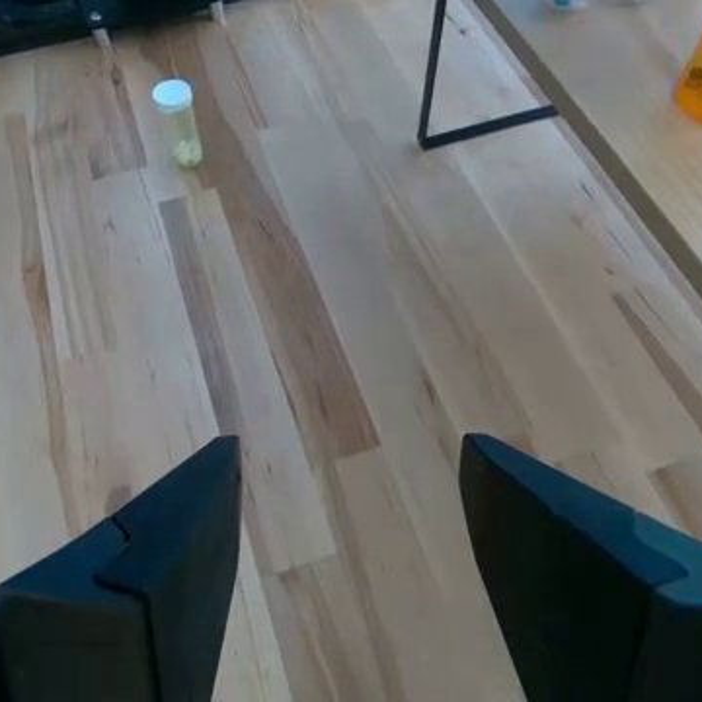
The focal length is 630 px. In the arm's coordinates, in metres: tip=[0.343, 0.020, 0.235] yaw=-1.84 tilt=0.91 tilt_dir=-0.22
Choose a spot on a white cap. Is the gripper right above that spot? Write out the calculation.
White cap: pixel (174, 94)
Going straight down, the gripper lands at: (355, 645)
Offset right in the image ≈ -0.110 m
Offset up in the image ≈ 0.340 m
Image right, in the arm's axes = (cos(yaw), sin(yaw)) = (cos(-1.84), sin(-1.84)) = (-0.266, -0.964)
Image up, in the arm's axes = (-sin(yaw), cos(yaw)) = (0.964, -0.266)
Move = offset right * image right + offset up * image up = -0.110 * (-0.266, -0.964) + 0.340 * (0.964, -0.266) = (0.357, 0.016) m
Target = tip + move = (0.343, 0.020) + (0.357, 0.016) = (0.700, 0.036) m
Distance to move = sqrt(0.357^2 + 0.016^2) = 0.357 m
Lined up (within 0.02 m)? 0.357 >= 0.02, so no
